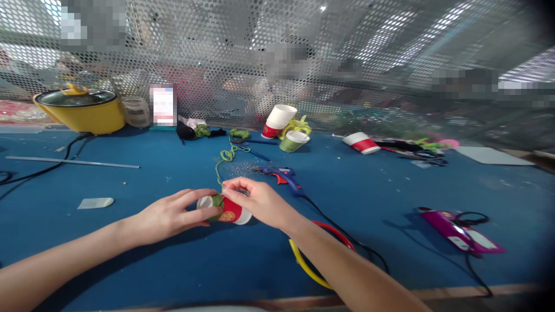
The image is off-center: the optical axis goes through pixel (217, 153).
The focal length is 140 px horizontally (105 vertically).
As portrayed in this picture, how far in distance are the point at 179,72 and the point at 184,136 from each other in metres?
0.24

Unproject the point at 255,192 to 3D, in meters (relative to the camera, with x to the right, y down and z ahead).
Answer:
(0.056, 0.076, 0.204)

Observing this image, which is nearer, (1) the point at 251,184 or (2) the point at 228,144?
(1) the point at 251,184

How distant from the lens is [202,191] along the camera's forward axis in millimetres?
213

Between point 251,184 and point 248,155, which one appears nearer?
point 251,184

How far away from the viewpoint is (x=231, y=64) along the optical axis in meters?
0.37

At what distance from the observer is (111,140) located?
42.0 cm

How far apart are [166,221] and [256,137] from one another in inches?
18.18

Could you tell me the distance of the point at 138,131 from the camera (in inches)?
18.47

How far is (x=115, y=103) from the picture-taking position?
0.39 metres

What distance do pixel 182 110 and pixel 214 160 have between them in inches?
11.42

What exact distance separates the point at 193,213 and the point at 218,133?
39.2 cm

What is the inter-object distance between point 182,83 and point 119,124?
264mm

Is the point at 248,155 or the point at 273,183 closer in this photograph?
the point at 273,183

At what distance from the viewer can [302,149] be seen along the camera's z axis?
1.668ft

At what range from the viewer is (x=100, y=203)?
26.9 cm

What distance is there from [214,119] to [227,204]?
0.44 meters

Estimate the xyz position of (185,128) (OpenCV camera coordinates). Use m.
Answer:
(-0.106, -0.110, 0.447)

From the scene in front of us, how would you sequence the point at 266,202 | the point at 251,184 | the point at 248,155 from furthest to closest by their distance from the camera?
the point at 248,155
the point at 251,184
the point at 266,202

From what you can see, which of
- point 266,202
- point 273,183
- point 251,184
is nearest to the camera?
point 266,202

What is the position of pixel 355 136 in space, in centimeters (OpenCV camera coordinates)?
(54.9, -9.0, 55.0)

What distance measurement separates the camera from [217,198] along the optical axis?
0.743 ft

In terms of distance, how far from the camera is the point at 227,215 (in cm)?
22.2
